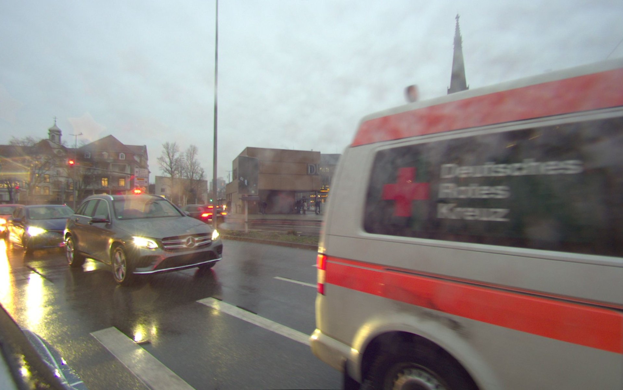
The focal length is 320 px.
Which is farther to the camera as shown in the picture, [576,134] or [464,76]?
[464,76]

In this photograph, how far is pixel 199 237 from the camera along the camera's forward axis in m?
6.15

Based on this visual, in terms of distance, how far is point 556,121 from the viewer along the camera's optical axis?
4.85 ft

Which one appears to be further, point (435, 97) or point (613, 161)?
point (435, 97)

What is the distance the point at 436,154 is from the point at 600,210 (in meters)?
0.68

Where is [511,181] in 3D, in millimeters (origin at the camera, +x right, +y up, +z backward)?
(926, 56, -1463)

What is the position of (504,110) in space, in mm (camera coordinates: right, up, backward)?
(986, 402, -1616)

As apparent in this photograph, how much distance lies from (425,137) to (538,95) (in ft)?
1.76

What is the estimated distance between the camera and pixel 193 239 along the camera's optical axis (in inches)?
232

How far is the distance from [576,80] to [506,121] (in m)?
0.32

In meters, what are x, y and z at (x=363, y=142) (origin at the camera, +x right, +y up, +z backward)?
(0.40, 0.35, -2.27)

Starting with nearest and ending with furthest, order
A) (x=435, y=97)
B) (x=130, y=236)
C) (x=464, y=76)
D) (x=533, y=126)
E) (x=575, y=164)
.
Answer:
(x=575, y=164), (x=533, y=126), (x=464, y=76), (x=435, y=97), (x=130, y=236)

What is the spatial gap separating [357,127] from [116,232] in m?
5.13

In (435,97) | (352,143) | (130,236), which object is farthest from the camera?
(130,236)

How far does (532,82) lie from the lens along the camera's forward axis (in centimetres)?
159

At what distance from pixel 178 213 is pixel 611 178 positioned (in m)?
7.46

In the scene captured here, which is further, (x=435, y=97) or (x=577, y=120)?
(x=435, y=97)

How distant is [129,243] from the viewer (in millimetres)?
5660

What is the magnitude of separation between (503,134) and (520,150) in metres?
0.17

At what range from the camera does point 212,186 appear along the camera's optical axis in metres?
15.2

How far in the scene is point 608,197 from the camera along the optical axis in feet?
4.29

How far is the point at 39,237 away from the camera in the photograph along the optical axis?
9.34 metres

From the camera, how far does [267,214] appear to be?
1611 inches
